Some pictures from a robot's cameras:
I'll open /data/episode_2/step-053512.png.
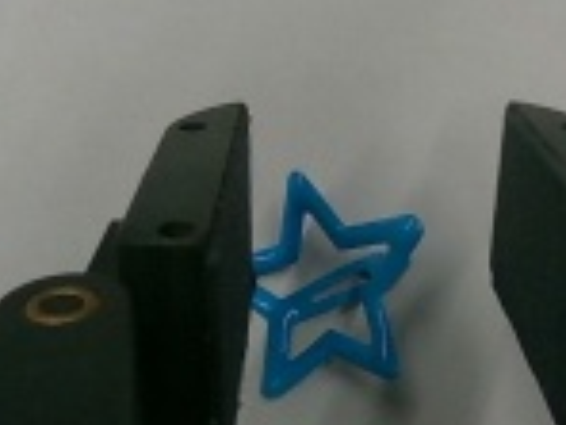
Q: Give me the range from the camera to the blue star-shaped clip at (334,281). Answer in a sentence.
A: The blue star-shaped clip at (334,281) lies at roughly 0.123 metres from the camera.
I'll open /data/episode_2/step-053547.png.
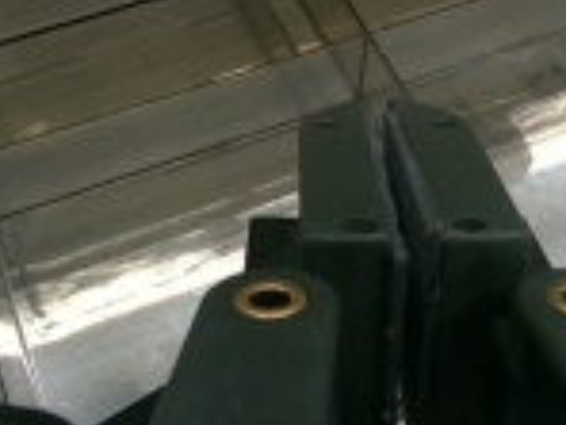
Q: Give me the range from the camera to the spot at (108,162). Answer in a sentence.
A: The spot at (108,162) has a depth from the camera of 0.201 metres.
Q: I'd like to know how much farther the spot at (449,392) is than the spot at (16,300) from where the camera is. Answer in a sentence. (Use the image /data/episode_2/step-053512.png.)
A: Measured from the camera, the spot at (449,392) sits behind the spot at (16,300) by 0.042 metres.
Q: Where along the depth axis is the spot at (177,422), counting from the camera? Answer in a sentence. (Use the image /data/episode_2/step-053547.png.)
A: The spot at (177,422) has a depth from the camera of 0.063 metres.
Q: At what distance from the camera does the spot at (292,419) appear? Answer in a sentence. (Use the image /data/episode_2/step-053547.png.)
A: The estimated depth of the spot at (292,419) from the camera is 0.063 metres.
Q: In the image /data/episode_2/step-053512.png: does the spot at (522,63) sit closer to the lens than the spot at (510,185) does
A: nope
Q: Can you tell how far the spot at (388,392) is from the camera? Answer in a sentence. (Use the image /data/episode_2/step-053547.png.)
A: Seen from the camera, the spot at (388,392) lies at a depth of 0.089 metres.
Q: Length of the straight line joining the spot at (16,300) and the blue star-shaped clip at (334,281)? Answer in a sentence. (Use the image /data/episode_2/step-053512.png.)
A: The direct distance between the spot at (16,300) and the blue star-shaped clip at (334,281) works out to 0.057 metres.
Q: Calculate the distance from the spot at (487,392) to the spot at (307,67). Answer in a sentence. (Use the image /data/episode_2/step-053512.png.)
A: The distance separating the spot at (487,392) and the spot at (307,67) is roughly 0.059 metres.
